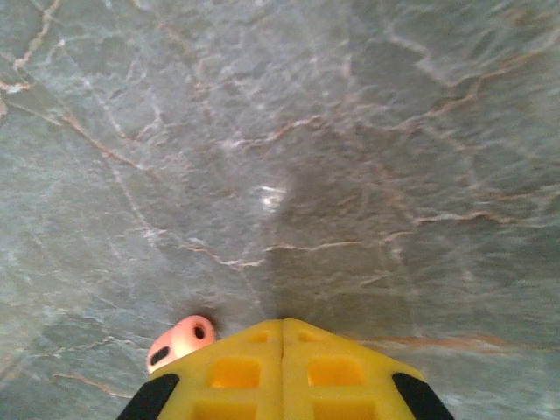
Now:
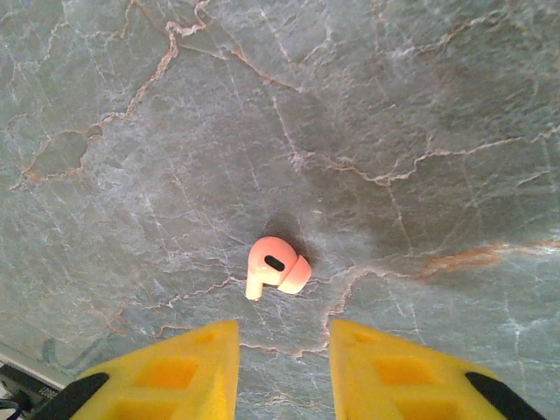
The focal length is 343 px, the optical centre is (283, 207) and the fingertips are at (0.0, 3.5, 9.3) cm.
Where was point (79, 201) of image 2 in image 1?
out of view
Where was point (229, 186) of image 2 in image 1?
[90, 252]
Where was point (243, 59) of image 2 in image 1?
[77, 128]
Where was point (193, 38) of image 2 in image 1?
[20, 97]
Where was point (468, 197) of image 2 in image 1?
[317, 290]
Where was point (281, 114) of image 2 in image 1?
[126, 188]
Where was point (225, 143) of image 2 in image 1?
[77, 209]
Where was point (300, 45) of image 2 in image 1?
[131, 122]
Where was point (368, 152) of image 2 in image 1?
[217, 237]
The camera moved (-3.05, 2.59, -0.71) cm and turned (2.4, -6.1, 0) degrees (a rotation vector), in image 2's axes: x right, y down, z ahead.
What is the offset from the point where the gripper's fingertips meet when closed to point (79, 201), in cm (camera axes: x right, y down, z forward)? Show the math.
Same point in image 1: out of view, so can't triangulate
Depth by eye: about 16.4 cm
Right of the camera = (x - centre x) * depth / focal length = (79 - 283) * 16.4 / 343 = -9.8 cm
Down from the camera = (y - centre y) * depth / focal length = (201 - 207) * 16.4 / 343 = -0.3 cm
From the fingertips = (right, down, depth) - fingertips = (-9.8, -0.3, 16.4) - (0.0, 3.5, 9.3) = (-9.8, -3.8, 7.1) cm
Would the fingertips close on that exact spot? no
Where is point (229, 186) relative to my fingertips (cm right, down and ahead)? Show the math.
Same point in image 1: (90, 252)
Lens distortion: small
Corrected for the turn = (90, 252) rotated by (-2.4, 6.1, 0) degrees = (135, 264)
Shift in x = 135 - 229 = -94 px
Pixels from centre = 135 - 283 = -148 px
Depth = (focal length * move right - pixels from centre * move ahead) / shift = (343 * (-3.05) - (-148) * (-0.71)) / (-94) = (-1046.15 - 105.08) / (-94) = -1151.23 / (-94) = 12.2 cm
Right of the camera = (x - centre x) * depth / focal length = (229 - 283) * 12.2 / 343 = -1.9 cm
Down from the camera = (y - centre y) * depth / focal length = (186 - 207) * 12.2 / 343 = -0.7 cm
From the fingertips = (right, down, depth) - fingertips = (-1.9, -0.7, 12.2) - (0.0, 3.5, 9.3) = (-1.9, -4.2, 2.9) cm
Would the fingertips close on that exact spot? no
